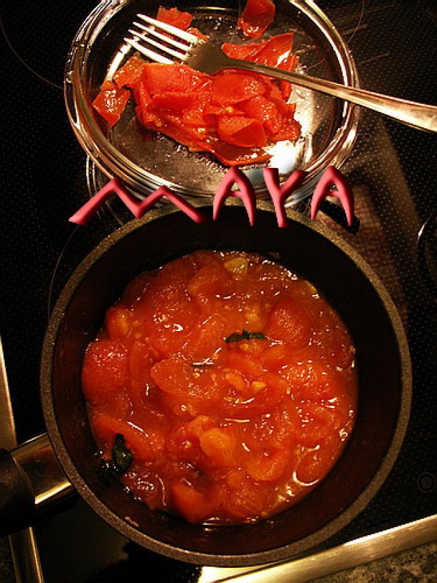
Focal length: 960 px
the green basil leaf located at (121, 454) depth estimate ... 50.3 cm.
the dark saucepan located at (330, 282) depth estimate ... 53.0 cm.
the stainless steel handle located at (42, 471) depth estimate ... 47.9 cm.
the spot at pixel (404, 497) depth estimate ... 55.4 cm.
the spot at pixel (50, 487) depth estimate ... 47.7 cm.
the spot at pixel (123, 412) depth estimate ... 51.5 cm.
